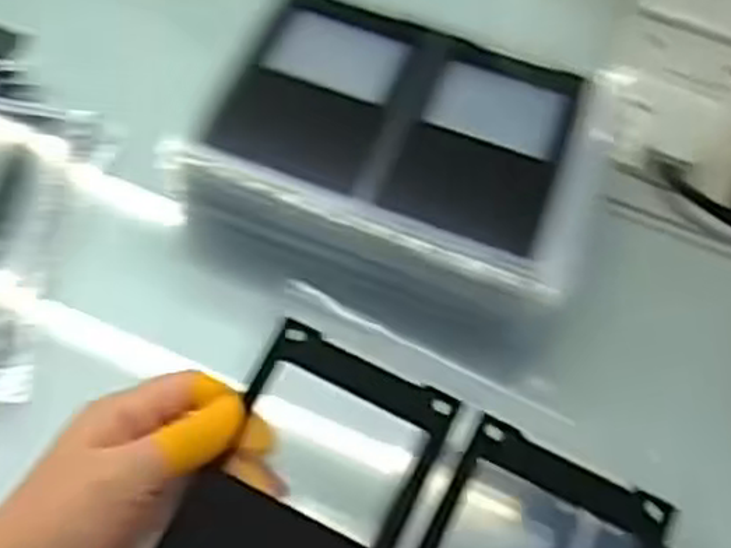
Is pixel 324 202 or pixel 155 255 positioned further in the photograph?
pixel 155 255

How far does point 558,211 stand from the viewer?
1.660ft

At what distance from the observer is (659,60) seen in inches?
27.54

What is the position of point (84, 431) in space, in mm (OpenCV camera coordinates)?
(-116, 65, 392)

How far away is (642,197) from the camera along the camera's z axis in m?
0.604

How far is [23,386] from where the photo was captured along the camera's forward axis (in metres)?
0.482

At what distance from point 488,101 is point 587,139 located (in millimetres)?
61

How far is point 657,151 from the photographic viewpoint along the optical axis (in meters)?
0.608

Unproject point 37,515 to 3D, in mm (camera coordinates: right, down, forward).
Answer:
(-123, 90, 356)

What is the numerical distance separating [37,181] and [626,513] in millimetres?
363

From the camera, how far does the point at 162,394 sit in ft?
1.345

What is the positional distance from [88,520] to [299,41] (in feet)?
1.014

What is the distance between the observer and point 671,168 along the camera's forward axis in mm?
606

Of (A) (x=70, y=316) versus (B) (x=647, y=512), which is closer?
(B) (x=647, y=512)

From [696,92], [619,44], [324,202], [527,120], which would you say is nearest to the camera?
[324,202]

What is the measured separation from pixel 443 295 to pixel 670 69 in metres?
0.294

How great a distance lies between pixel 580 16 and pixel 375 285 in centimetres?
33.0

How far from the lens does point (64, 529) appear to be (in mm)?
357

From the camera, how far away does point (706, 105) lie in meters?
0.638

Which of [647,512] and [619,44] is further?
[619,44]

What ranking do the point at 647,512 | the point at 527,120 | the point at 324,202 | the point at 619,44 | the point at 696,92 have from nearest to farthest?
the point at 647,512 < the point at 324,202 < the point at 527,120 < the point at 696,92 < the point at 619,44

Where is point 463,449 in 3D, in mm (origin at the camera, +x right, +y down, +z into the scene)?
(41, 74, 401)

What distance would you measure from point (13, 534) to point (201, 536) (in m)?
0.159
